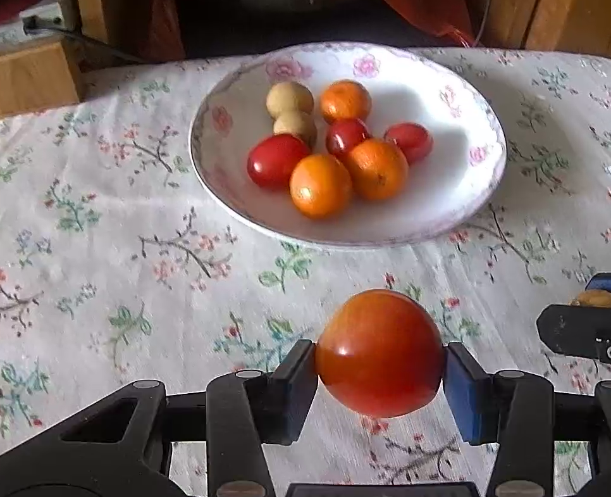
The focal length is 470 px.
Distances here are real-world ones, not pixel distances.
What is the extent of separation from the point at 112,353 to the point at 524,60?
0.383 meters

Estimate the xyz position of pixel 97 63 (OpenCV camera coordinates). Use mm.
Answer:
(-186, -156, 361)

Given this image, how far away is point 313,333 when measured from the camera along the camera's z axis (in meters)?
0.225

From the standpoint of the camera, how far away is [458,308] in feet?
0.755

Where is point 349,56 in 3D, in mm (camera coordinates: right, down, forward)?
(28, -138, 320)

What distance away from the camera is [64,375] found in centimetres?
20.6

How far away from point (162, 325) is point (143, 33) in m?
0.287

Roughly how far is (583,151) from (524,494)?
31.1 cm

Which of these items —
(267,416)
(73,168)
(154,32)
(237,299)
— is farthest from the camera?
(154,32)

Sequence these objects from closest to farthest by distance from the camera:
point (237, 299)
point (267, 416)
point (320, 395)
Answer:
point (267, 416) → point (320, 395) → point (237, 299)

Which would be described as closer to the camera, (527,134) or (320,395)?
(320,395)

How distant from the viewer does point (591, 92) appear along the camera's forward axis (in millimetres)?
335

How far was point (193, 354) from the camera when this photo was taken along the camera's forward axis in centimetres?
21.7

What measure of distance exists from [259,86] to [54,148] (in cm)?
15.6

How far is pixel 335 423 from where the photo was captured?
0.652 feet

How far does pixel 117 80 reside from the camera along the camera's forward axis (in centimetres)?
35.4

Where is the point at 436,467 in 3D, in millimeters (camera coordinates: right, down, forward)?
(54, 96, 184)

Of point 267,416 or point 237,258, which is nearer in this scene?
point 267,416

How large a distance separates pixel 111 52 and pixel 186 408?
356 millimetres

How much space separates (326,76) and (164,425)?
0.931 ft

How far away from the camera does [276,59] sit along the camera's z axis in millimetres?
311

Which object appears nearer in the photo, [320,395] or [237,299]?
[320,395]

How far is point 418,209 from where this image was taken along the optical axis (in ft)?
0.848
